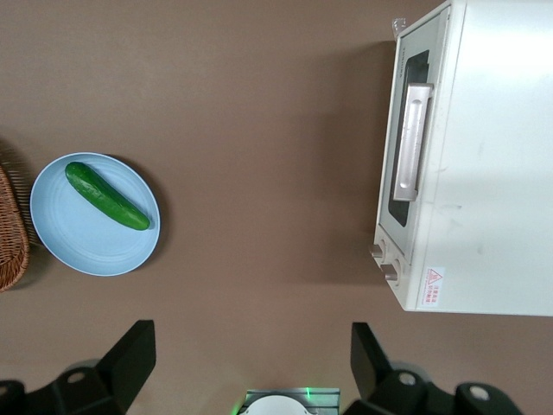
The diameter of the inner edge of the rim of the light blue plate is 211 mm.
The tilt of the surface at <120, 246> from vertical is 86 deg.
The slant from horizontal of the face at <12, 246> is 12 deg.
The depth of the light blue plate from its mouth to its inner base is 20 mm.
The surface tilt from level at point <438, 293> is 1 deg.
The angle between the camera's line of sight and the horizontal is 74 deg.
